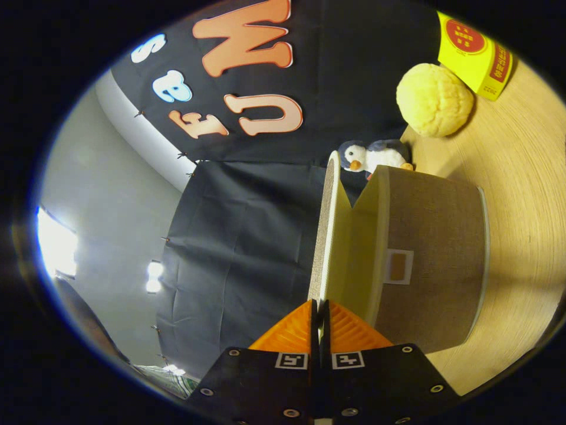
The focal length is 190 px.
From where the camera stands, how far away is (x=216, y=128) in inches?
35.35

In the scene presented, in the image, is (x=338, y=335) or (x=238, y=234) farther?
(x=238, y=234)

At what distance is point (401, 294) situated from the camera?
139 millimetres

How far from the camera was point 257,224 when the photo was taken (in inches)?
41.57

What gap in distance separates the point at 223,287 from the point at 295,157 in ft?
2.961

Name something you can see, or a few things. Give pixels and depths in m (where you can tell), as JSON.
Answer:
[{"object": "storage box", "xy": [433, 260], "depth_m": 0.142}, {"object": "lid", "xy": [332, 235]}]

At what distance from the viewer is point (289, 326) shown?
9.7cm

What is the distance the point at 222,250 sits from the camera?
102.8cm

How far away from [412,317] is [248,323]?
904mm

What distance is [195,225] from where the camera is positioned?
1.161 m

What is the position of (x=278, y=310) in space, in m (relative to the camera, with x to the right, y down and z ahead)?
(-0.042, 0.525, 0.811)

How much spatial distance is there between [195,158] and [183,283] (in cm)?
106.2

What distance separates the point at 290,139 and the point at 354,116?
0.362m

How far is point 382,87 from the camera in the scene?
0.409 meters

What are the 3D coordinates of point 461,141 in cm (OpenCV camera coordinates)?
(29.3, -15.0, 20.2)

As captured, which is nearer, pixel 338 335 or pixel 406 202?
pixel 338 335

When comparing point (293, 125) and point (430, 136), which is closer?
point (430, 136)

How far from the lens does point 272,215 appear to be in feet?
3.477
